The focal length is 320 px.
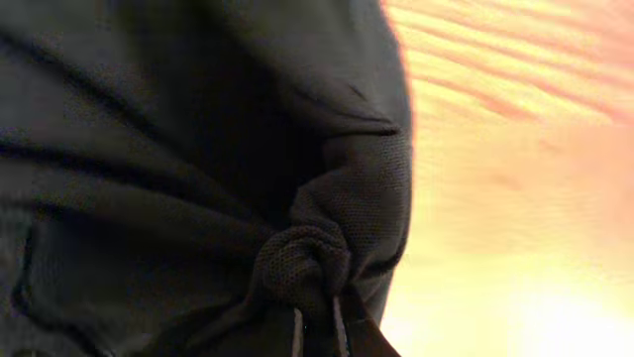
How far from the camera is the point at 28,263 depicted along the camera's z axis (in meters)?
0.123

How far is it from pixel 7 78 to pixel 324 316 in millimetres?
154

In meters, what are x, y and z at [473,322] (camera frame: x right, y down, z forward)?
(0.081, 0.076, 0.169)

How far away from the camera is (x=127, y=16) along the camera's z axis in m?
0.140

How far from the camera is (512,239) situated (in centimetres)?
18.1

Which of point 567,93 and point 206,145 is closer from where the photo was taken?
point 206,145

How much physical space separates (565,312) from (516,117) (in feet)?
0.391

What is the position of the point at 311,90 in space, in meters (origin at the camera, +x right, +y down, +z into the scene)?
(-0.004, -0.039, 0.141)

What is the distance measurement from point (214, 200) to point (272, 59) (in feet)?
0.221

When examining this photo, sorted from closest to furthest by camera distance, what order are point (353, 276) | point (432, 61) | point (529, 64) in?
point (353, 276) → point (432, 61) → point (529, 64)

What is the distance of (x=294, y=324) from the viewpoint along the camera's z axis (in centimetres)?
6.4

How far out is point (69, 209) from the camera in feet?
0.414

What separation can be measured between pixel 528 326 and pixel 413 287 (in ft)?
0.262

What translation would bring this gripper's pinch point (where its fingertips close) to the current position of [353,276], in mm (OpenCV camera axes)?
(12, -2, 9)

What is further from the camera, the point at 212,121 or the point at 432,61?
the point at 432,61

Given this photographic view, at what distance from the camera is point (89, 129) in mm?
133

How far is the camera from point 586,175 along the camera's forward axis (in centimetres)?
20.3

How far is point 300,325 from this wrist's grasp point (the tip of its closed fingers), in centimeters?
2.9

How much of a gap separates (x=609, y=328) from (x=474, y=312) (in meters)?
0.105

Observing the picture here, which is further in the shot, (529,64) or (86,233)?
(529,64)

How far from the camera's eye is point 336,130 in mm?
141

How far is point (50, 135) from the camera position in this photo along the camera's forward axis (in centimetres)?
12.9

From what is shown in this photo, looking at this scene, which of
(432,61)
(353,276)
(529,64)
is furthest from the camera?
(529,64)

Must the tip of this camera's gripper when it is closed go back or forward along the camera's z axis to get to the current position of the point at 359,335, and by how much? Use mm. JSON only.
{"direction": "back", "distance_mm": 35}

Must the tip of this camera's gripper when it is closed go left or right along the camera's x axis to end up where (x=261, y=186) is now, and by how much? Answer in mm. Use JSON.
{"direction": "left", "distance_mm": 25}

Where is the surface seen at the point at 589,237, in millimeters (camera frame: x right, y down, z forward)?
(169, 37, 199)

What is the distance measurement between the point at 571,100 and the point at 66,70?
276 millimetres
